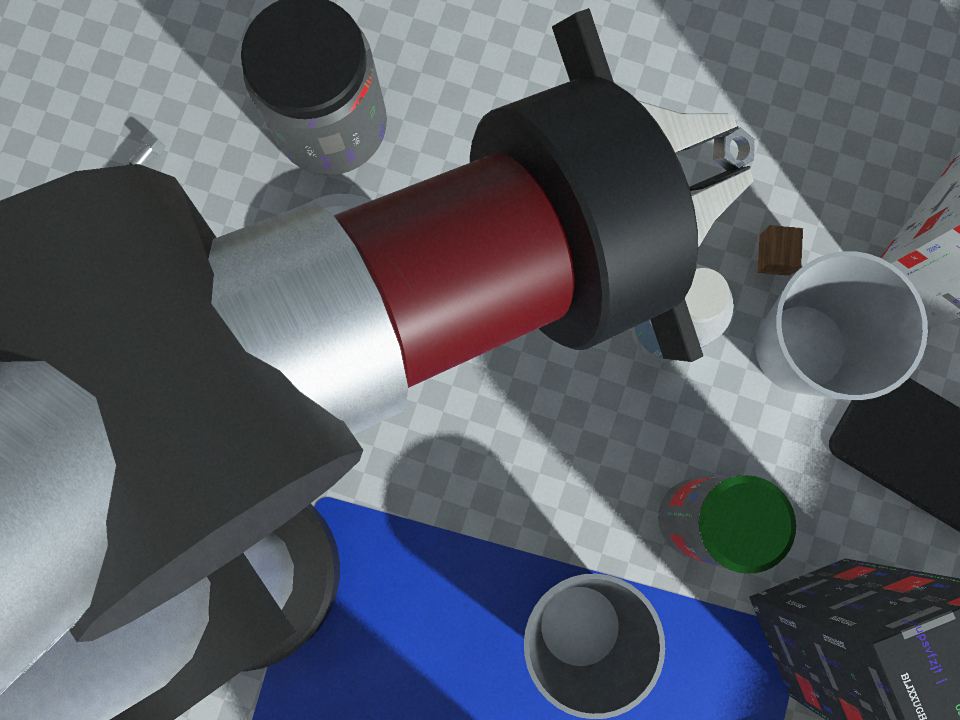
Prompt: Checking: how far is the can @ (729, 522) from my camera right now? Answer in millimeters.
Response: That's 533 millimetres.

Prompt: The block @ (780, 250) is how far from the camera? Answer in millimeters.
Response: Close to 663 millimetres.

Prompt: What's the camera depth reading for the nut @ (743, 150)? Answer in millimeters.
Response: The depth is 354 millimetres.

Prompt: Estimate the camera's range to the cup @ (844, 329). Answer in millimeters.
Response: It's roughly 673 millimetres from the lens.

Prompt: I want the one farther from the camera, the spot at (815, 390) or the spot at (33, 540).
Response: The spot at (815, 390).

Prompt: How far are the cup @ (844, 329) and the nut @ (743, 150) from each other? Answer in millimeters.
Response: Looks like 358 millimetres.

